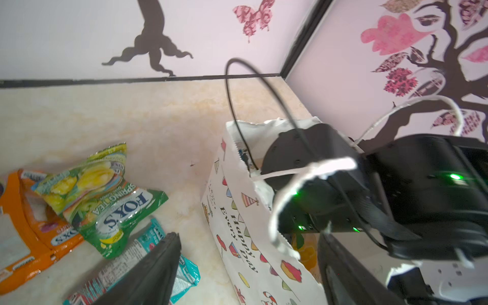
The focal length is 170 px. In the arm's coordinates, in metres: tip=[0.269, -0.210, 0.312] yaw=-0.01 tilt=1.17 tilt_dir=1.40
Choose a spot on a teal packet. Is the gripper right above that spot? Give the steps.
Teal packet: at (110, 274)
Where the gripper would land: (191, 276)
Offset right in the picture ≈ -0.116 m
Offset up in the picture ≈ 0.002 m
Picture right, in the arm's axes = (cos(yaw), sin(yaw)) = (cos(-0.01), sin(-0.01)) = (1.000, -0.010)
Picture up, in the arm's axes = (-sin(yaw), cos(yaw)) = (0.010, 1.000)
Move = offset right × picture right + offset up × picture up = -0.116 × (1.000, -0.010) + 0.002 × (0.010, 1.000) = (-0.116, 0.003) m
New position = tip + move = (0.269, -0.210) + (-0.116, 0.003) = (0.153, -0.207) m
Distance to move = √((-0.116)² + 0.003²) = 0.116 m
Lined up (within 0.02 m)? 0.116 ≥ 0.02, so no
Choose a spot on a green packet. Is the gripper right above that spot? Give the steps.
Green packet: at (89, 194)
Where the gripper would land: (191, 276)
Offset right in the picture ≈ -0.180 m
Offset up in the picture ≈ 0.097 m
Picture right, in the arm's axes = (cos(yaw), sin(yaw)) = (cos(-0.01), sin(-0.01)) = (1.000, -0.010)
Picture up, in the arm's axes = (-sin(yaw), cos(yaw)) = (0.010, 1.000)
Move = offset right × picture right + offset up × picture up = -0.180 × (1.000, -0.010) + 0.097 × (0.010, 1.000) = (-0.179, 0.099) m
New position = tip + move = (0.269, -0.210) + (-0.179, 0.099) = (0.090, -0.111) m
Distance to move = √((-0.179)² + 0.099²) = 0.205 m
Lined up (within 0.02 m)? 0.205 ≥ 0.02, so no
